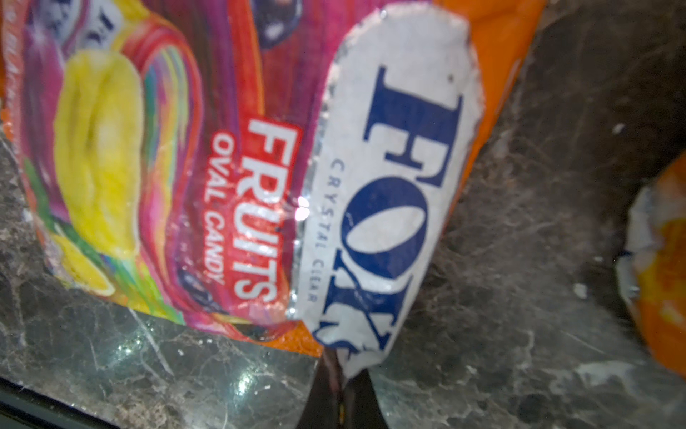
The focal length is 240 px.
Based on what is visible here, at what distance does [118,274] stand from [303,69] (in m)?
0.077

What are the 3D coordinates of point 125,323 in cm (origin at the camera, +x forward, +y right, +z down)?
(11.9, -10.8, 5.1)

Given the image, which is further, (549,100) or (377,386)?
(377,386)

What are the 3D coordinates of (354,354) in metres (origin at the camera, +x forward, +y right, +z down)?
(0.068, 0.003, 0.037)

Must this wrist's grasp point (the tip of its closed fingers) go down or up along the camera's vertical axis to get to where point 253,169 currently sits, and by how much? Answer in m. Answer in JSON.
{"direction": "up", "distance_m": 0.060}

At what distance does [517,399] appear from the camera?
0.092 m

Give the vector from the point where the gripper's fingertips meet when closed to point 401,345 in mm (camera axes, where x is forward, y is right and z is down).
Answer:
(2, 24, -1)

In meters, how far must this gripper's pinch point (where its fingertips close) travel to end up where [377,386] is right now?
0.025

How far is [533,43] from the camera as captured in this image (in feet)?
0.235

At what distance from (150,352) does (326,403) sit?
0.109m

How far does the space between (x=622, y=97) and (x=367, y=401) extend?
10.9cm

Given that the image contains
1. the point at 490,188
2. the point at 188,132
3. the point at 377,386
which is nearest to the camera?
the point at 188,132

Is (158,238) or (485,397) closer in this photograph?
(158,238)

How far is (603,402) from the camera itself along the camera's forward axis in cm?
8.7

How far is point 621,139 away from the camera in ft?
0.237

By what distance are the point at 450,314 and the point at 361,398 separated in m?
0.046

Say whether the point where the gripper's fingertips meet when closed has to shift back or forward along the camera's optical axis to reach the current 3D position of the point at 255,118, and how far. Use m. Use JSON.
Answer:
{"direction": "back", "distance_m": 0.041}

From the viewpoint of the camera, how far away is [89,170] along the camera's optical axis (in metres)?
0.062

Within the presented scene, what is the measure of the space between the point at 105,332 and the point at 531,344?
7.63 inches

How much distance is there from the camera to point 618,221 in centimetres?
7.6

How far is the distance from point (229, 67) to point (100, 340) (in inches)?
6.05

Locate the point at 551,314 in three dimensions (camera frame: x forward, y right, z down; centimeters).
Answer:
(8.5, 7.4, 3.4)

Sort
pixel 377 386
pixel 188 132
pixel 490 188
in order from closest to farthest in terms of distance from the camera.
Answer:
pixel 188 132 < pixel 490 188 < pixel 377 386

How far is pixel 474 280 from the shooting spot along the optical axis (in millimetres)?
87

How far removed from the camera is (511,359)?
0.294ft

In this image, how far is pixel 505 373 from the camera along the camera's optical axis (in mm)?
91

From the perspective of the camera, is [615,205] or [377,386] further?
[377,386]
